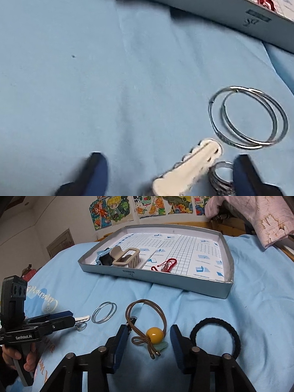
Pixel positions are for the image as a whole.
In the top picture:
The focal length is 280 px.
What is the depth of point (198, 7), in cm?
19.2
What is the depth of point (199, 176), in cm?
12.0
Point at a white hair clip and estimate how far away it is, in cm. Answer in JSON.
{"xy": [182, 177], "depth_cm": 11.2}
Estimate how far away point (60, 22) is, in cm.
14.1
